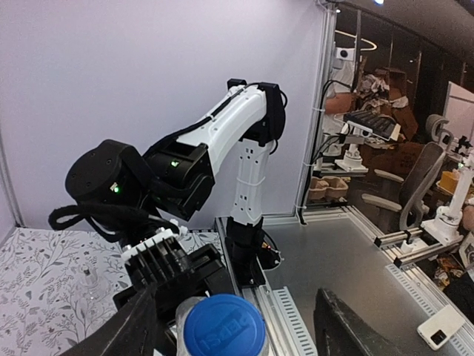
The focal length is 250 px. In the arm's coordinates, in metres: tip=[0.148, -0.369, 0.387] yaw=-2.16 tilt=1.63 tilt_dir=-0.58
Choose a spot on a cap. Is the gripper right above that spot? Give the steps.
Cap: at (224, 328)
Going straight down, the gripper lands: below the picture
Gap right in the picture ≈ -0.003 m
Gap up in the picture ≈ -0.017 m (measured parallel to the ground, though from here the point appears above the landing spot)
Picture right, in the arm's axes = (cos(yaw), sin(yaw)) = (cos(-2.16), sin(-2.16)) = (-0.556, -0.831)
Picture up, in the arm's axes = (-sin(yaw), cos(yaw)) = (0.831, -0.556)
Move = gap right × picture right + gap up × picture up = -0.003 × (-0.556, -0.831) + (-0.017) × (0.831, -0.556) = (-0.012, 0.012) m
New position = tip + move = (0.148, -0.369) + (-0.012, 0.012) = (0.136, -0.357) m
Length of the move = √((-0.012)² + 0.012²) = 0.017 m
Lined up (within 0.02 m)? 0.017 < 0.02, so yes
